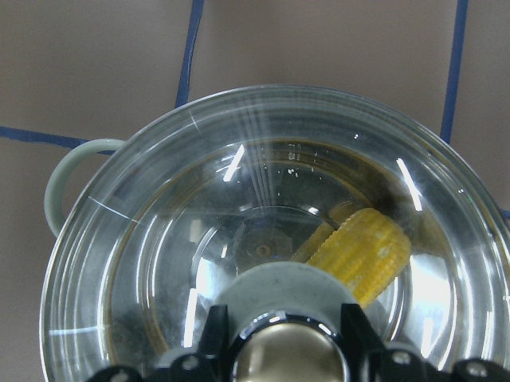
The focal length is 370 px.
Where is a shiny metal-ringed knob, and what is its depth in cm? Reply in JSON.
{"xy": [287, 363], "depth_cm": 13.0}
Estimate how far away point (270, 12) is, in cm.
33.4
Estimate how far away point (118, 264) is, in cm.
21.1
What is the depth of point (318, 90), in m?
0.198
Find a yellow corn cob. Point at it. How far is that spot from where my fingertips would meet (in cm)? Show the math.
Where the fingertips would meet: pixel (283, 324), depth ~ 16.0 cm
Yellow corn cob: pixel (363, 251), depth ~ 24.0 cm
Forward = object depth - fingertip depth = 24.0 - 16.0 = 8.0 cm
Right of the fingertips ~ 5.8 cm
Down from the fingertips ~ -1.9 cm
Distance = sqrt(forward**2 + right**2 + down**2) = sqrt(8.0**2 + 5.8**2 + (-1.9)**2) = 10.1 cm
